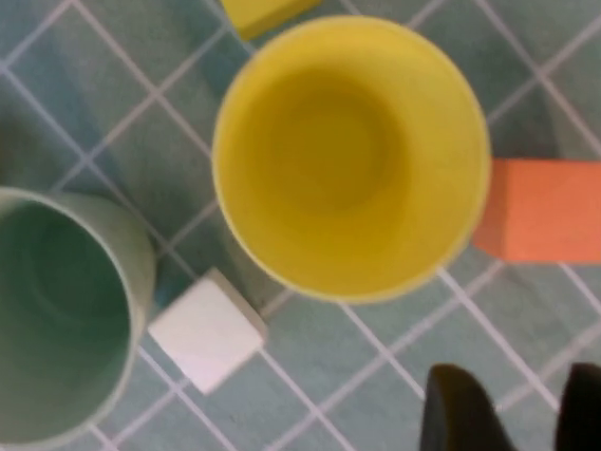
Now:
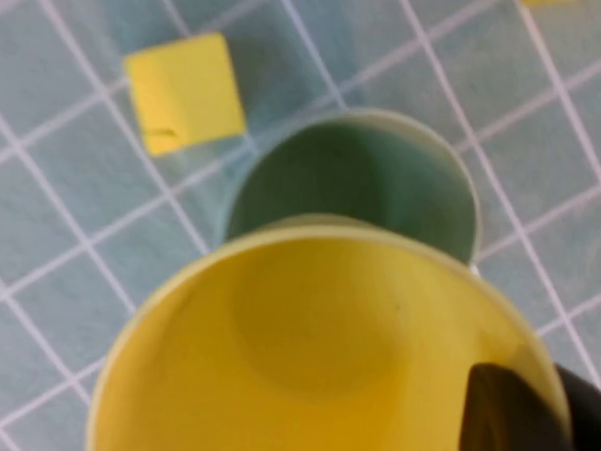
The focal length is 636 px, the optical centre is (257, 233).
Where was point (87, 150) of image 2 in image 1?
out of view
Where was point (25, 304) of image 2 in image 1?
out of view
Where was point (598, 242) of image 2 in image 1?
hidden
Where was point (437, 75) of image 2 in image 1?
[179, 124]
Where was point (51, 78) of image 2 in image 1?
out of view
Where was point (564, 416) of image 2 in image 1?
on the gripper
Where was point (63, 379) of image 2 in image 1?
out of view
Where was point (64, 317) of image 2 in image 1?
out of view
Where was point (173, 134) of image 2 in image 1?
out of view
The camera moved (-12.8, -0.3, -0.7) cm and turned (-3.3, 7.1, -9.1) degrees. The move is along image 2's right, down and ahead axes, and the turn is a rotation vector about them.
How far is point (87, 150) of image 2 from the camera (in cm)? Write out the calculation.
Match in image 1: out of view, so can't triangulate
Depth ≈ 26.0 cm
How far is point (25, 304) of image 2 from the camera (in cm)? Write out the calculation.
Match in image 1: out of view, so can't triangulate
Depth ≈ 27.3 cm
